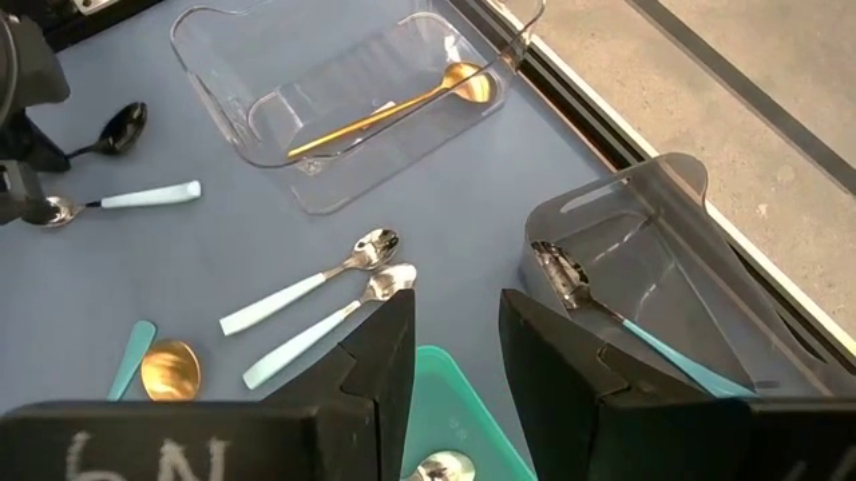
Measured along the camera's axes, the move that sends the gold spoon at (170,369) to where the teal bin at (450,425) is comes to 20.7 centimeters to the right, 4.0 centimeters down and 0.1 centimeters back.
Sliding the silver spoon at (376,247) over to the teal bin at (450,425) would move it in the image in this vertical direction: down.
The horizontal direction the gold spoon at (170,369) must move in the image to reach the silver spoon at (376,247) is right.
